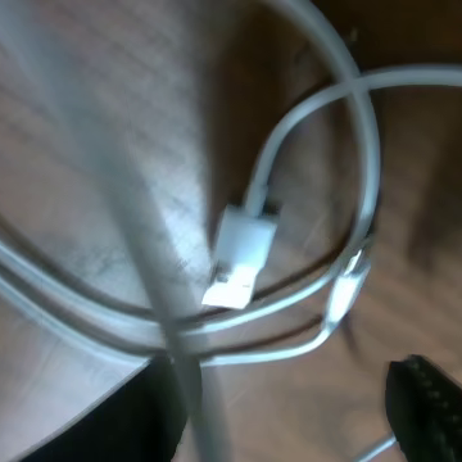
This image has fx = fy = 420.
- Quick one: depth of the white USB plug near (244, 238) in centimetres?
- 10.7 centimeters
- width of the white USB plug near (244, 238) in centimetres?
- 1.3 centimeters
